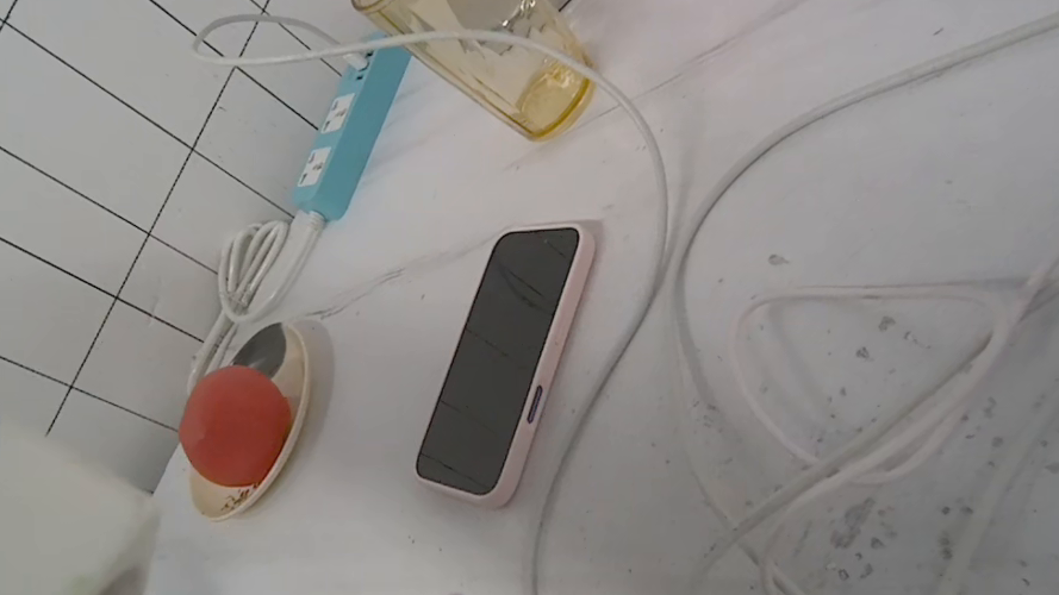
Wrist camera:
**Question:** How far apart are the blue power strip at (354, 133) and the red ball at (256, 430) in real space, point to point?
**Answer:** roughly 10.2in

**Question:** Longest side of the light case at (508, 363) — how long?
**Answer:** roughly 5.9in

**Question:** Compare the depth of the light case at (508, 363) and the blue power strip at (354, 133). Which is farther?
**Answer:** the blue power strip

